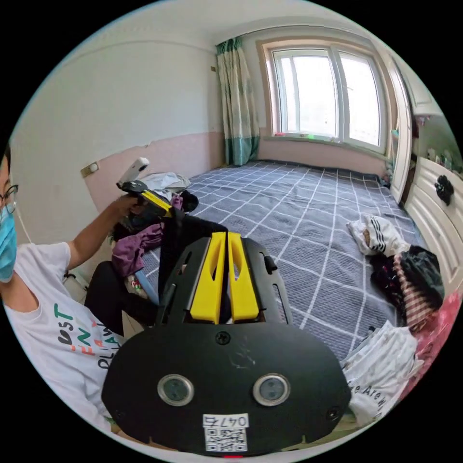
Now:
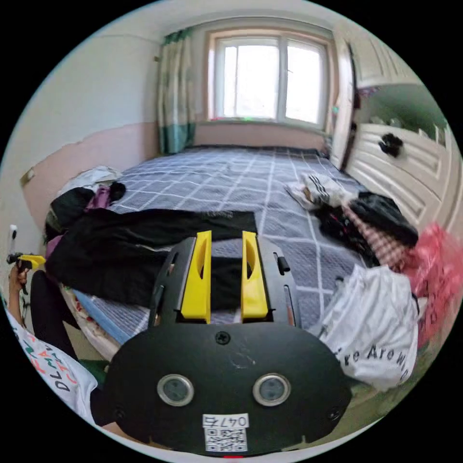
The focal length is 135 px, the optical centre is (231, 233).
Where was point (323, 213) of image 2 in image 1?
[377, 261]
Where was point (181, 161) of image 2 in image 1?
[247, 176]
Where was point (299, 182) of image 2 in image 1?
[361, 220]
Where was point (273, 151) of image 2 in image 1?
[335, 174]
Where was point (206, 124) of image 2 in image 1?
[270, 139]
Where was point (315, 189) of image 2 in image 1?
[375, 236]
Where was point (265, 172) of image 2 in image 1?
[329, 202]
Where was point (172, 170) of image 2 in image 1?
[241, 188]
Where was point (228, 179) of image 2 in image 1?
[295, 207]
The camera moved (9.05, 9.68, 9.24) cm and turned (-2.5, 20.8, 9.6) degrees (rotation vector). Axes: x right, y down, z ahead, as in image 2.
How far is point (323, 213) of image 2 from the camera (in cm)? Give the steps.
Same point in image 1: (377, 261)
Lens distortion: too large to triangulate
Depth by eye ~ 50.6 cm
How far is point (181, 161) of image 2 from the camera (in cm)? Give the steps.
Same point in image 1: (247, 176)
Lens distortion: too large to triangulate
Depth by eye ~ 129.5 cm
